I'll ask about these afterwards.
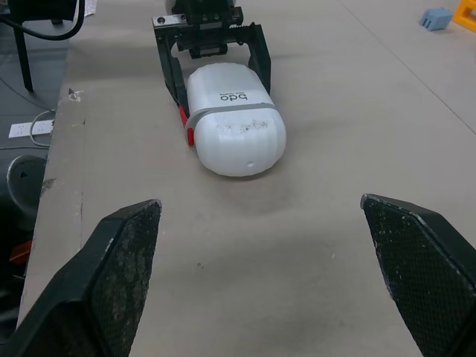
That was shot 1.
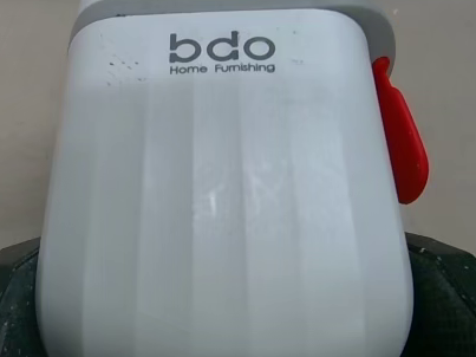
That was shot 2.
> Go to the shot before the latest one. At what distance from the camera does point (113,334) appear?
63 millimeters
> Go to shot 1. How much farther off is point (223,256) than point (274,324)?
24 millimeters
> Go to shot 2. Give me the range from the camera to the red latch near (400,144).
97 millimeters
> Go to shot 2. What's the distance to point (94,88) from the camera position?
82 millimeters
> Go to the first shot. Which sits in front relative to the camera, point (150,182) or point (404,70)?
Point (150,182)
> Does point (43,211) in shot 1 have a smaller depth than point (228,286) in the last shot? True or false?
False
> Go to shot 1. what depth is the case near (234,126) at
199 millimeters
